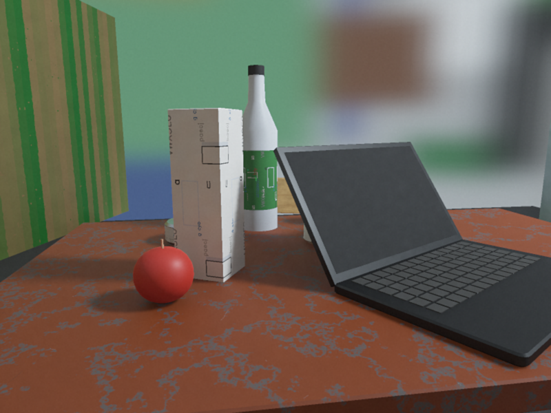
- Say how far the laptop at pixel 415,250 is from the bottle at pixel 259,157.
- 317 millimetres.
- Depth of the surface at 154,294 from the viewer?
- 427 millimetres.
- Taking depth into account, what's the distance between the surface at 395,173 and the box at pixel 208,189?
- 310 millimetres.
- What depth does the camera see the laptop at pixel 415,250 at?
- 582 millimetres.
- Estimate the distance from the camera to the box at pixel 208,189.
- 494 millimetres.
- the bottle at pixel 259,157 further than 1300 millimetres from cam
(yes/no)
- No.
